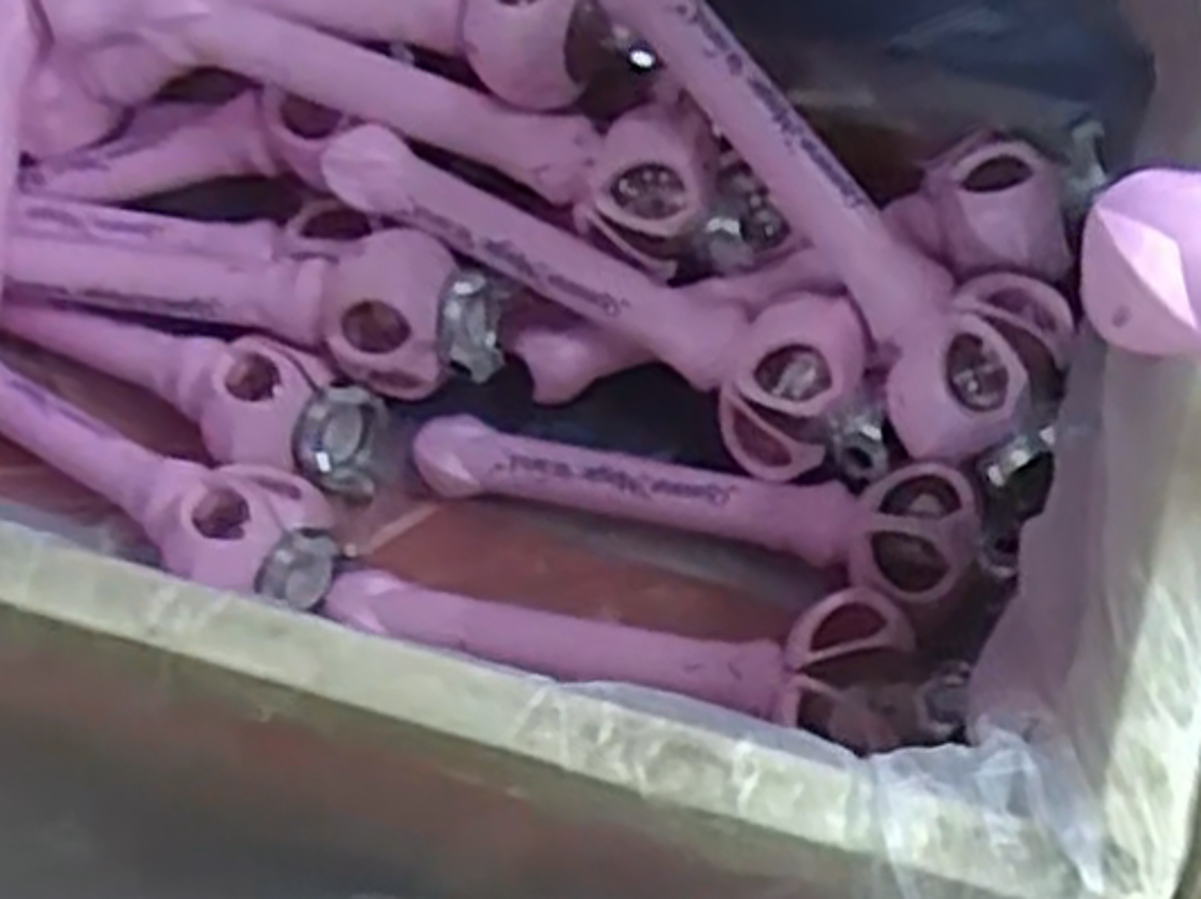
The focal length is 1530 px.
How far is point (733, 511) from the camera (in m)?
0.849
